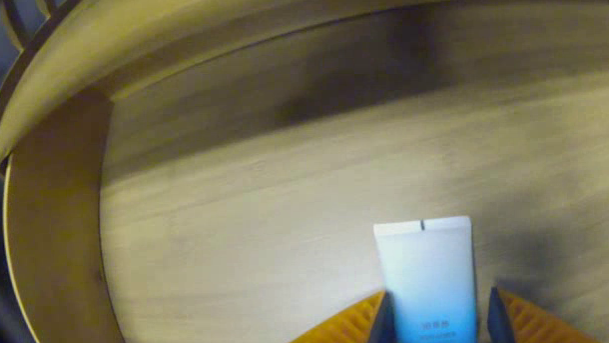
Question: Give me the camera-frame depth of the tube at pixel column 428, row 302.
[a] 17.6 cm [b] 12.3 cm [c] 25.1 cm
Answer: [b]

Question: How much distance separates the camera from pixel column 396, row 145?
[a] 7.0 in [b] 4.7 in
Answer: [a]

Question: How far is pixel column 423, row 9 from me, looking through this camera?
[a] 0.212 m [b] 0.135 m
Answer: [a]

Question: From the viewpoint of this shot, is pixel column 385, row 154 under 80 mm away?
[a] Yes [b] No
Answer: [b]

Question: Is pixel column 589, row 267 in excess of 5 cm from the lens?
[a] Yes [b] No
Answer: [a]

